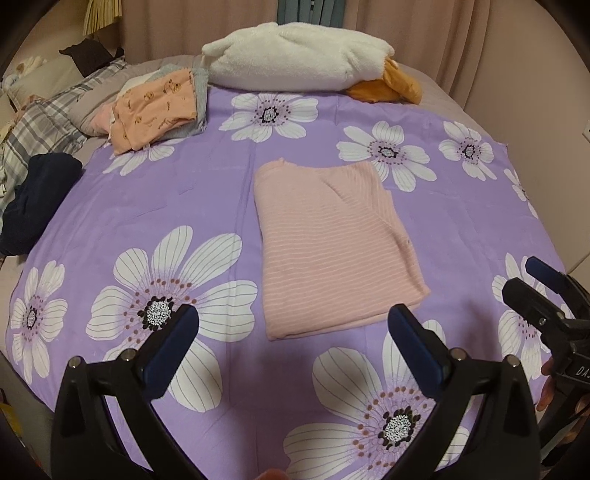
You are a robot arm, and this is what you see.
Q: Would you mind estimating how wide the pink striped garment is, in cm?
A: Around 18.7 centimeters.
Q: What distance is the white plush pillow from the camera at, in cm?
A: Around 40.3 centimeters.
